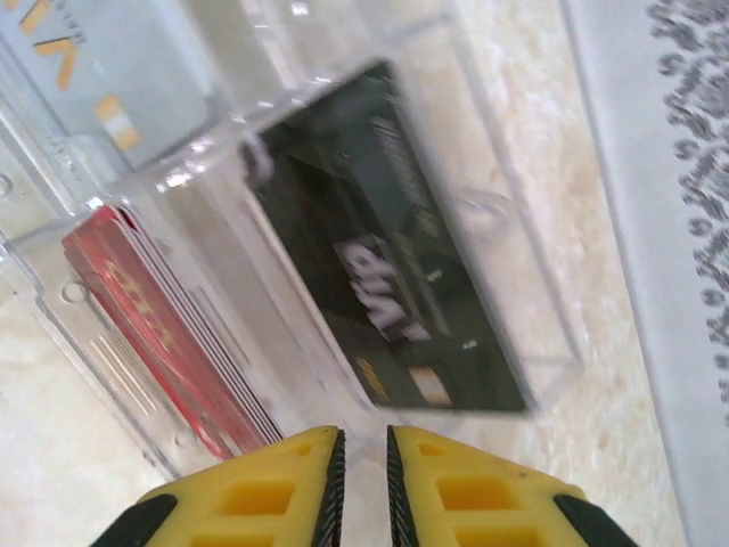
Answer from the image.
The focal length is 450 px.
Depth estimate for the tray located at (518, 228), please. 27.1 cm
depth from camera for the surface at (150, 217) 15.2 cm
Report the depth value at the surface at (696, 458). 40.8 cm
